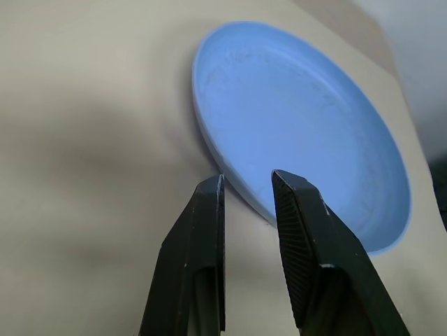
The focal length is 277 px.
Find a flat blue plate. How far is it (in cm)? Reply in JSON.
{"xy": [307, 133], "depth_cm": 22.8}
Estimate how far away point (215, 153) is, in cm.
15.2
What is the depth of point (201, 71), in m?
0.184
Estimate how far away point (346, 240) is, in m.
0.063
